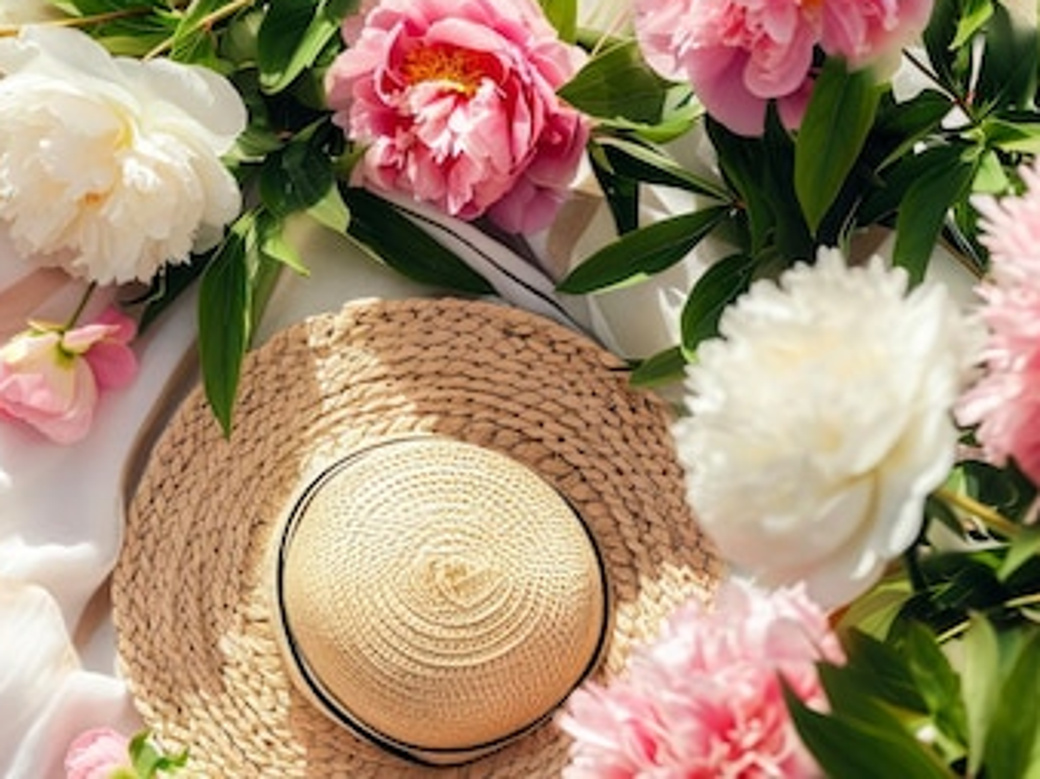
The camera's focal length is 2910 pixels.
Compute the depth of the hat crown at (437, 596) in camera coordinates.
137.8 cm
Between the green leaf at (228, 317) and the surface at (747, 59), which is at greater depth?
the green leaf at (228, 317)
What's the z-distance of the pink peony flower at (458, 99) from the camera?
141.8 cm
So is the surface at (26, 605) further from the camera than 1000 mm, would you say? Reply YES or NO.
YES
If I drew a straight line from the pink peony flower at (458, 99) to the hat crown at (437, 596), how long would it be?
24.3 cm
